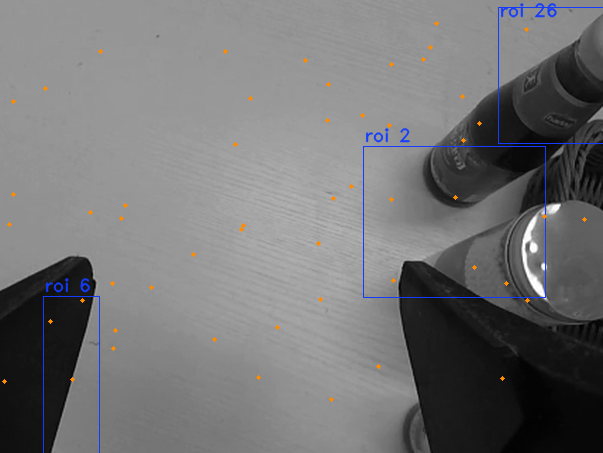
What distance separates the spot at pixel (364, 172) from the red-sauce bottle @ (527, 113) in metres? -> 0.144
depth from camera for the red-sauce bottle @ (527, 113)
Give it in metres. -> 0.298
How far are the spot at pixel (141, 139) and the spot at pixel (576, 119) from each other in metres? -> 0.283
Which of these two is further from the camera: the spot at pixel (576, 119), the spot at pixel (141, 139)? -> spot at pixel (141, 139)
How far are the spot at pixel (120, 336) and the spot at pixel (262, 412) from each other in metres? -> 0.109
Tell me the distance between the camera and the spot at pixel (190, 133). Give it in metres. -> 0.409
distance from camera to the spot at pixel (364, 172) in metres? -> 0.420
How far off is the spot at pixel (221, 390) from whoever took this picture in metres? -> 0.371
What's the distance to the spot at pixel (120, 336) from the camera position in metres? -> 0.370
